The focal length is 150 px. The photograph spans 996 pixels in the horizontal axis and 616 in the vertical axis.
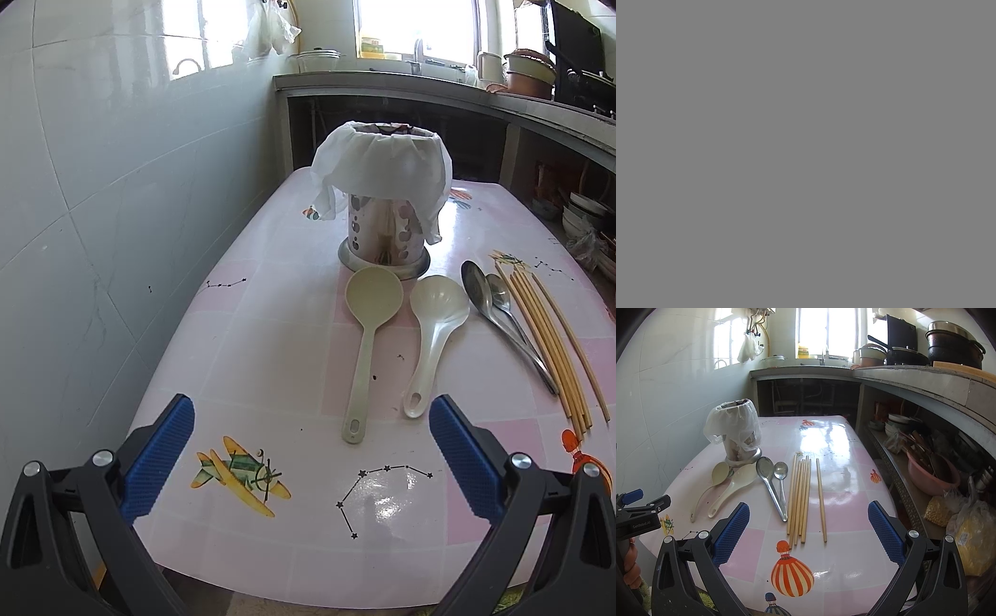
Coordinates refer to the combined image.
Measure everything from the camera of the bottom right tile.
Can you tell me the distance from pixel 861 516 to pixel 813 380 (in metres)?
1.35

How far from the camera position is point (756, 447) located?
37.6cm

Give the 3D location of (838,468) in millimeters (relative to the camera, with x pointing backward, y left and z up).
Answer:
(-368, -71, -10)

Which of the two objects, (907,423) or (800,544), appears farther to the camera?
(907,423)

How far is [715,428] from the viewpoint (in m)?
0.29

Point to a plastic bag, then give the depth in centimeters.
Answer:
[749, 348], 89.6 centimeters

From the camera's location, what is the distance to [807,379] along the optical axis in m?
1.22

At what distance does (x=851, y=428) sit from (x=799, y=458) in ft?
1.07

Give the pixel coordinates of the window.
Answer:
(826, 331)

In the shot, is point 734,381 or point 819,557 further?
point 734,381

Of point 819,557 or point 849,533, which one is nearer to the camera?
point 819,557

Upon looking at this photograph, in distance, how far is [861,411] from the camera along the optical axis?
3.366 ft

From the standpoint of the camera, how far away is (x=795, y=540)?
0.21 metres

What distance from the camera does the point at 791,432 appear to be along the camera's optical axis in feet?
1.84

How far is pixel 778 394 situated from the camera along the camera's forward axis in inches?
65.03

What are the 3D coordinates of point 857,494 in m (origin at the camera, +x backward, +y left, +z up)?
(-0.292, -0.101, -0.064)

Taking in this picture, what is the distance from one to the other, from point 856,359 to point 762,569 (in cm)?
169.6

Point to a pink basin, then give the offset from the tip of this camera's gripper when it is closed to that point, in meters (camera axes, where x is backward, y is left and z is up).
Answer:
(933, 475), offset (-0.252, -0.436, -0.002)

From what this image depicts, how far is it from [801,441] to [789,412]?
140.8cm

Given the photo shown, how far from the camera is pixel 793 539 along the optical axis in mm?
211

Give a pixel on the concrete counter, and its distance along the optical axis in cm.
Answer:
(913, 377), 27.4 cm
